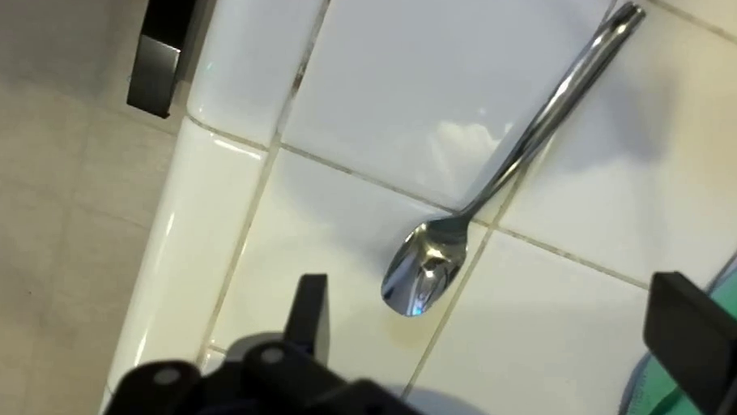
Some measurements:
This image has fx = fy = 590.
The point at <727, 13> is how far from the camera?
about 23.6 cm

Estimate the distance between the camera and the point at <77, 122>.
about 122.8 cm

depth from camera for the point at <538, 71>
about 24.5 cm

